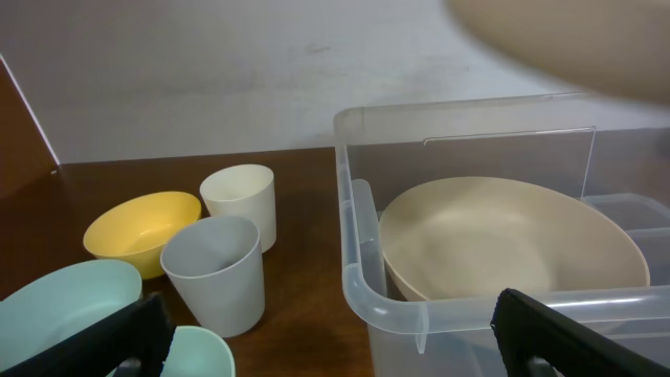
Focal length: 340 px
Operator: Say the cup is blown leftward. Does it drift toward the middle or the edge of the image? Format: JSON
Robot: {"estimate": "the edge"}
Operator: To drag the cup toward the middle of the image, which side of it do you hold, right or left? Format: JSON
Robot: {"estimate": "right"}
